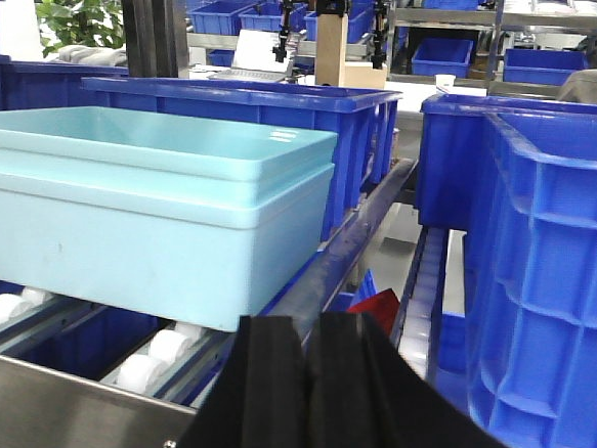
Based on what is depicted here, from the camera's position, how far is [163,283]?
0.371 m

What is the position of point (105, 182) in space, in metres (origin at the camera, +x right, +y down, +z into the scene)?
(-0.137, -0.030, 0.360)

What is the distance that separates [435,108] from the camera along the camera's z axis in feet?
2.115

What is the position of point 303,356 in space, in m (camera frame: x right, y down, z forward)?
(0.001, 0.026, 0.100)

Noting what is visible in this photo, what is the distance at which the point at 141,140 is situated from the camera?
606 millimetres

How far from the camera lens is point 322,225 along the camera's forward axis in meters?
0.546

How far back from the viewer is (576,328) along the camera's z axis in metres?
0.254

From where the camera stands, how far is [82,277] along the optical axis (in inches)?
15.45

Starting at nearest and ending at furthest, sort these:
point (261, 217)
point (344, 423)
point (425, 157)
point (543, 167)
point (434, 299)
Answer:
point (344, 423), point (543, 167), point (261, 217), point (434, 299), point (425, 157)

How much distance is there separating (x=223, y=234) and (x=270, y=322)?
0.243m

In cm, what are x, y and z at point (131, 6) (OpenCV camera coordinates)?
(-31.0, -40.6, 93.5)

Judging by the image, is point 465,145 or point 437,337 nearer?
point 437,337

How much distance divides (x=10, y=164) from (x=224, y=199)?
176 mm

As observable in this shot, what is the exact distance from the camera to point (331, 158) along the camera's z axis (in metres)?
0.539

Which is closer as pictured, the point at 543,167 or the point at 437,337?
the point at 543,167

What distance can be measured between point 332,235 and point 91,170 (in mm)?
289

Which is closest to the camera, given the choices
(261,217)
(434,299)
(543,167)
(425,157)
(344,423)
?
(344,423)

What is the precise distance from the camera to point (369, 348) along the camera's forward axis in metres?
0.097

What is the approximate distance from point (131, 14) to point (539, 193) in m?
0.901

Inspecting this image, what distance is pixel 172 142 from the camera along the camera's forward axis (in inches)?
23.52

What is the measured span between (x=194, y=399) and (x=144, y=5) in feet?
2.756

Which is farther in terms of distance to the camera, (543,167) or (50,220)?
(50,220)

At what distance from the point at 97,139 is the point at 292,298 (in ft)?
1.149
